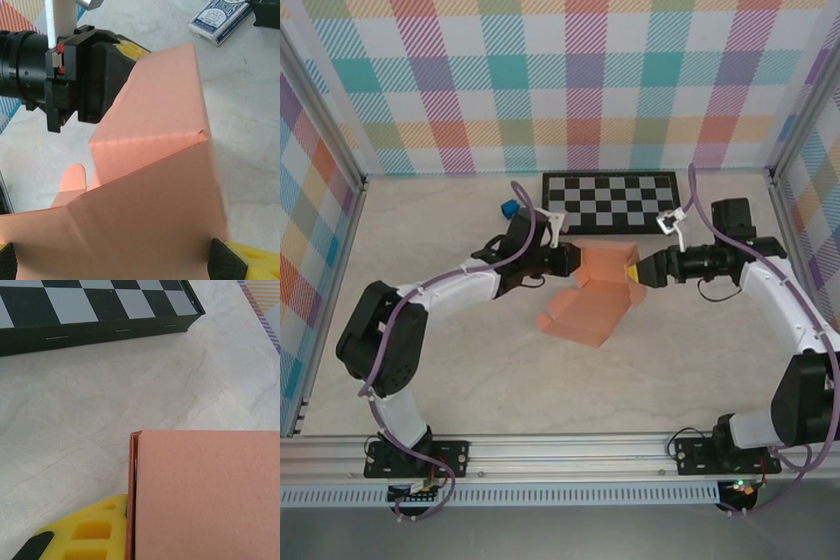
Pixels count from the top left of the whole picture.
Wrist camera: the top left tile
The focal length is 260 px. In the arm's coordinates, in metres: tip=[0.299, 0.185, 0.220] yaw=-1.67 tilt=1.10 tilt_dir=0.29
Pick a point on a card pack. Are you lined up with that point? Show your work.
Card pack: at (220, 18)
Where the gripper would land if it went straight down: (112, 257)
Error right in the picture ≈ 0.053 m
Error up in the picture ≈ 0.326 m
Picture right, in the arm's axes = (cos(yaw), sin(yaw)) = (cos(-1.67), sin(-1.67)) = (-0.099, -0.995)
Picture up, in the arm's axes = (-sin(yaw), cos(yaw)) = (0.995, -0.099)
Move = error right × picture right + error up × picture up = 0.053 × (-0.099, -0.995) + 0.326 × (0.995, -0.099) = (0.319, -0.085) m
New position = tip + move = (0.299, 0.185) + (0.319, -0.085) = (0.618, 0.100) m
Length of the move = √(0.319² + (-0.085)²) = 0.330 m
Lined up (within 0.02 m)? 0.330 ≥ 0.02, so no
